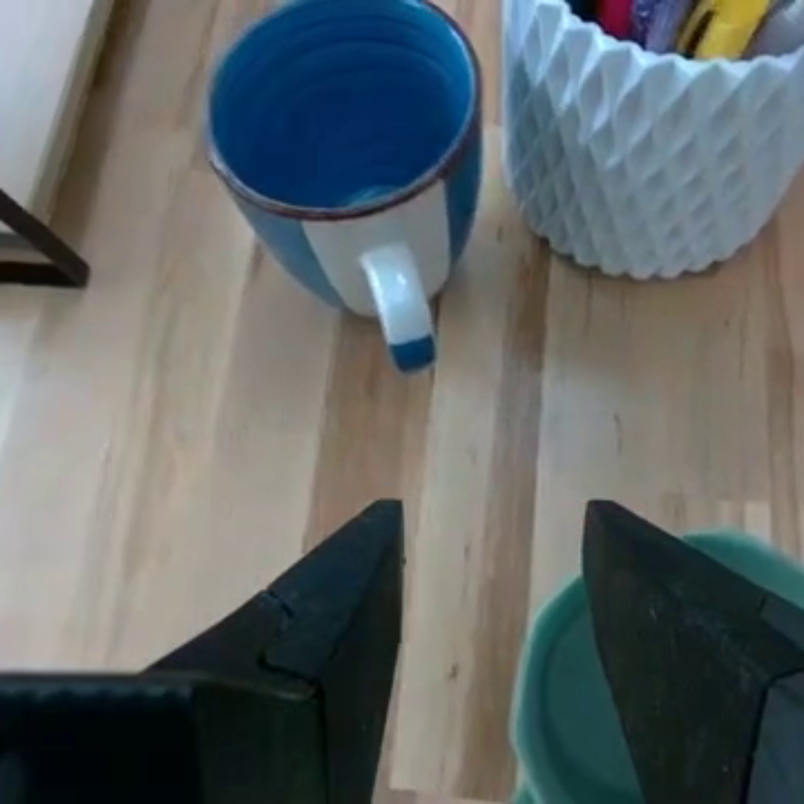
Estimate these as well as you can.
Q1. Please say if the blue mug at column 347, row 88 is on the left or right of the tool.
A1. Left.

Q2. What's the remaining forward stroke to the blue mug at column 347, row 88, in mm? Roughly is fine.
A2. 186 mm.

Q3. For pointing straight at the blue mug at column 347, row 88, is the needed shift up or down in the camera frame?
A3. Up.

